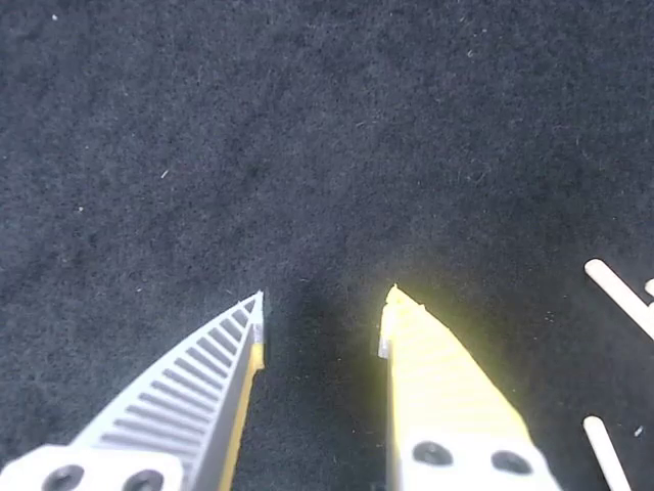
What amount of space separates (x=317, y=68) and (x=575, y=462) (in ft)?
0.500

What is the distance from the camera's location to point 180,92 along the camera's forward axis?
0.465ft

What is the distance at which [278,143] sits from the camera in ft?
0.471

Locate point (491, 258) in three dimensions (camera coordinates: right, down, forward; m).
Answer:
(0.057, 0.006, 0.150)

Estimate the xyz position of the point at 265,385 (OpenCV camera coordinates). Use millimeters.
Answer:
(-15, 45, 144)

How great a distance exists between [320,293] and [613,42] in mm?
127

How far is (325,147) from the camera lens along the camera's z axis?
0.475ft

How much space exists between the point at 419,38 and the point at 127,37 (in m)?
0.090

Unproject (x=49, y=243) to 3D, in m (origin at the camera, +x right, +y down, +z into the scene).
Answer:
(-0.079, 0.001, 0.139)

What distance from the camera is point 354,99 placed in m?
0.145

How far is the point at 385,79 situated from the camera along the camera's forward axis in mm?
146

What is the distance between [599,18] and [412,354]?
5.16 inches

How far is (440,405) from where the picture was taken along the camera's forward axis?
87mm

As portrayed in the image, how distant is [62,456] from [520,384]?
0.133m

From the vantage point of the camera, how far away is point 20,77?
13.8 centimetres

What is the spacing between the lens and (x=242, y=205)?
0.143 meters

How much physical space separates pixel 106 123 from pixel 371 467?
13.4 centimetres

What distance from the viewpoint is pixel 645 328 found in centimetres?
15.3
